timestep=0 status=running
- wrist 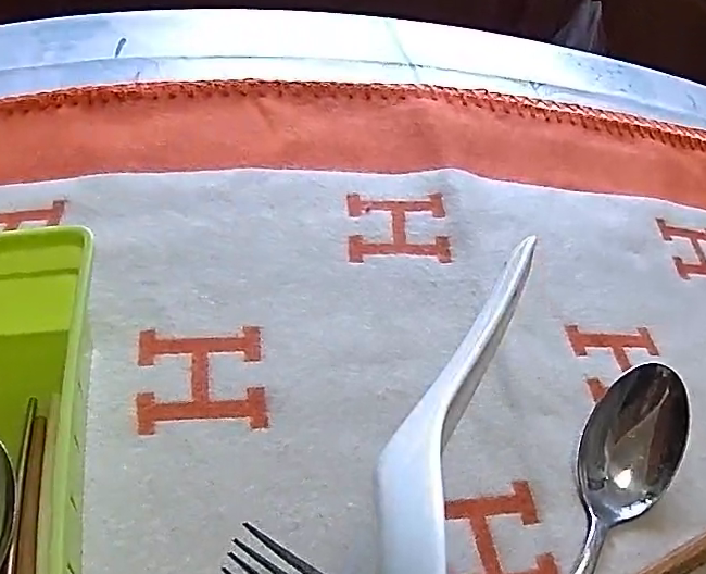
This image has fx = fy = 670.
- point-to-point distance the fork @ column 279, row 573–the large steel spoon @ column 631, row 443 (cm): 13.2
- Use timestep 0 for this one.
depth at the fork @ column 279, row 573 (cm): 18.5
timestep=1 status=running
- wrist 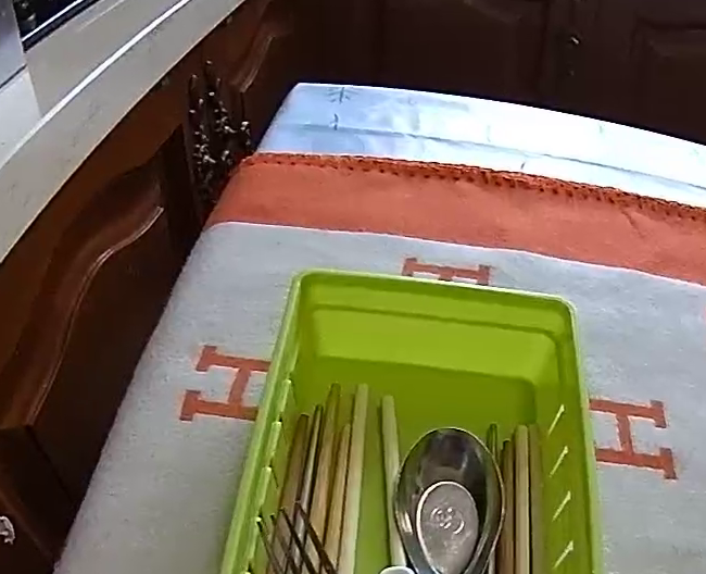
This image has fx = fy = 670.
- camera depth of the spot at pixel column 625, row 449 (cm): 27.1
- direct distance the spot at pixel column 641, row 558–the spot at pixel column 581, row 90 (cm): 76.3
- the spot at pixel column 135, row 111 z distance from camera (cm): 41.2
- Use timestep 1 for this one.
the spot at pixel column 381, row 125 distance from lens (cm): 48.5
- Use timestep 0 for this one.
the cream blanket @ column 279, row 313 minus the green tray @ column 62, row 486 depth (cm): 10.8
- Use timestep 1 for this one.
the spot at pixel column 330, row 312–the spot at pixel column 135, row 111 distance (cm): 22.0
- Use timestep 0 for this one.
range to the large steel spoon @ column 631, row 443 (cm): 22.0
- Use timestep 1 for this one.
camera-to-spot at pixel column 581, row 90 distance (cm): 86.1
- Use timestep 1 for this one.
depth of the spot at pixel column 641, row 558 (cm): 23.1
